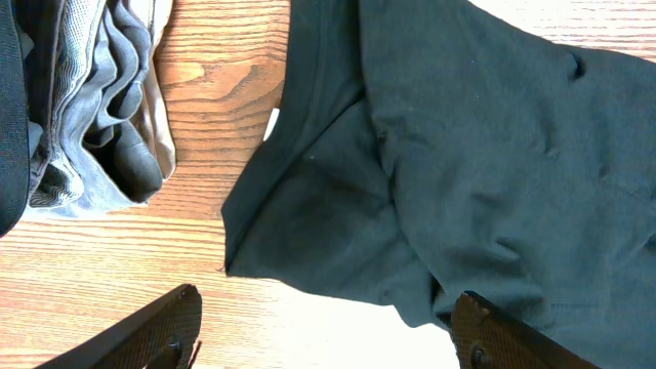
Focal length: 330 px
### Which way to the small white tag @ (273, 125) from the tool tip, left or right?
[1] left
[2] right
1

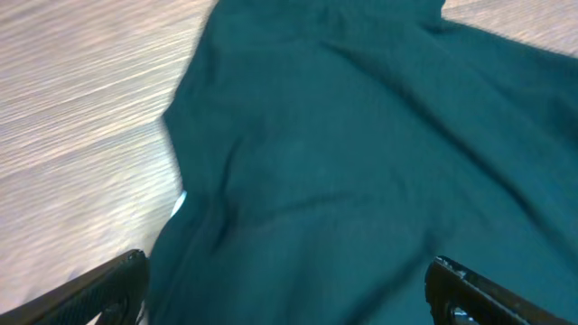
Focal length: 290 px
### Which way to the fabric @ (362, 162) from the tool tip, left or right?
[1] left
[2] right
2

